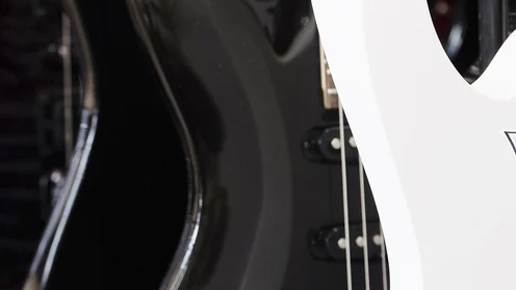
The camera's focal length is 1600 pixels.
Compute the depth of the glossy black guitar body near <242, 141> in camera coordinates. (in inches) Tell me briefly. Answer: From the lens, the glossy black guitar body near <242, 141> is about 35.8 inches away.
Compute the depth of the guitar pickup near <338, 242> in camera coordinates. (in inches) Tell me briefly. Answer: From the lens, the guitar pickup near <338, 242> is about 36.8 inches away.
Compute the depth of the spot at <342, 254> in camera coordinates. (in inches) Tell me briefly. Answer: From the lens, the spot at <342, 254> is about 36.8 inches away.
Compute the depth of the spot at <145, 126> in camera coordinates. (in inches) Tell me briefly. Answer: From the lens, the spot at <145, 126> is about 41.3 inches away.
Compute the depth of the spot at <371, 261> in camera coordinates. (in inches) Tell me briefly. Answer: From the lens, the spot at <371, 261> is about 37.2 inches away.
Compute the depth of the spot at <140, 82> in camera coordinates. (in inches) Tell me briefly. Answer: From the lens, the spot at <140, 82> is about 41.0 inches away.
